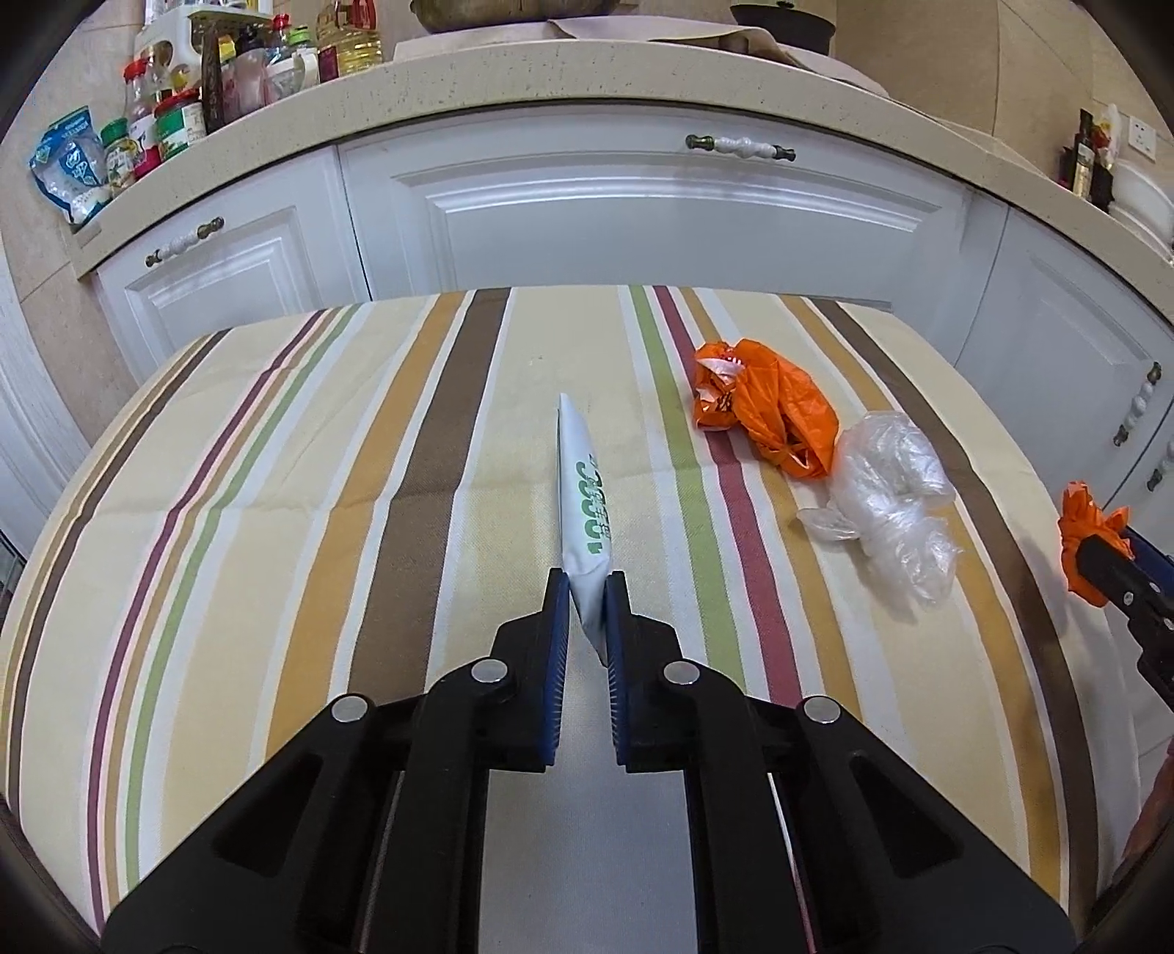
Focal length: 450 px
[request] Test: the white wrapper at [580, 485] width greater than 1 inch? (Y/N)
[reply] N
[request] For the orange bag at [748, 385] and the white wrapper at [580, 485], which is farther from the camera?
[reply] orange bag
